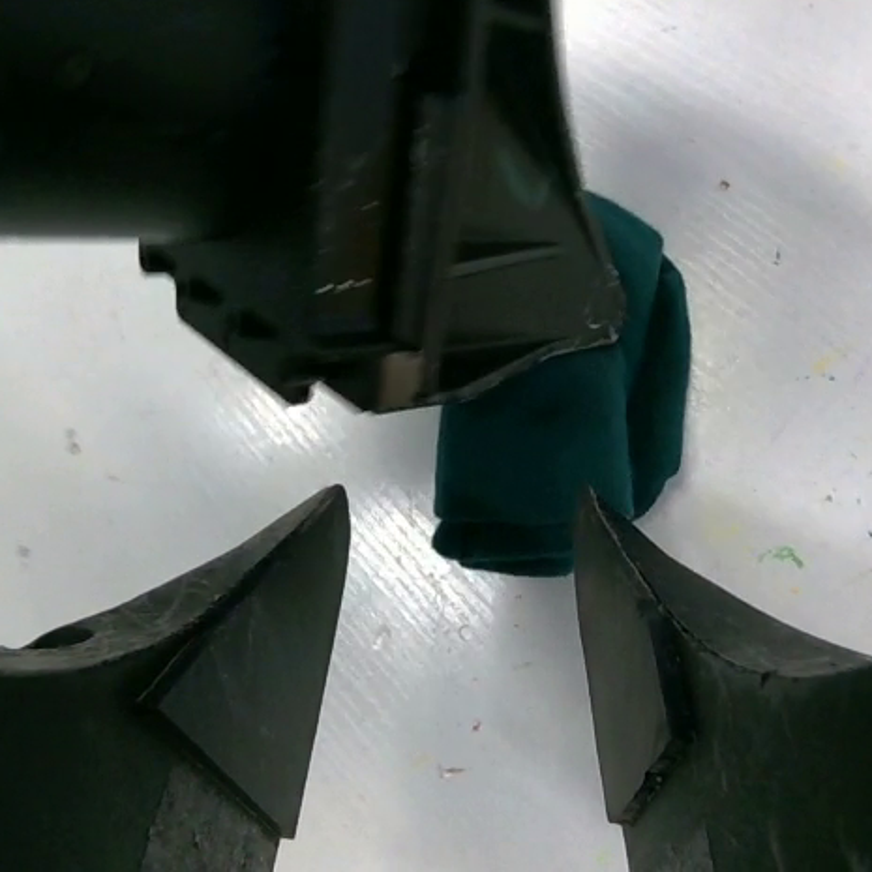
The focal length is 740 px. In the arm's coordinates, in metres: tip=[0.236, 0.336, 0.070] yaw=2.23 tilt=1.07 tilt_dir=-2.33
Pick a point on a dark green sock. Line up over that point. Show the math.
Dark green sock: pixel (591, 417)
Going straight down, the gripper lands at: (488, 514)
Error right in the picture ~ 0.024 m
Error up in the picture ~ 0.023 m
Picture right, in the arm's axes = (cos(yaw), sin(yaw)) = (cos(2.23), sin(2.23)) = (-0.612, 0.790)
Picture up, in the arm's axes = (-sin(yaw), cos(yaw)) = (-0.790, -0.612)
Move = error right * picture right + error up * picture up = 0.024 * (-0.612, 0.790) + 0.023 * (-0.790, -0.612) = (-0.033, 0.005) m
Goal = tip + move = (0.236, 0.336) + (-0.033, 0.005) = (0.203, 0.341) m
Distance to move = sqrt((-0.033)**2 + 0.005**2) = 0.033 m
Lined up already (within 0.02 m)? 0.033 >= 0.02, so no
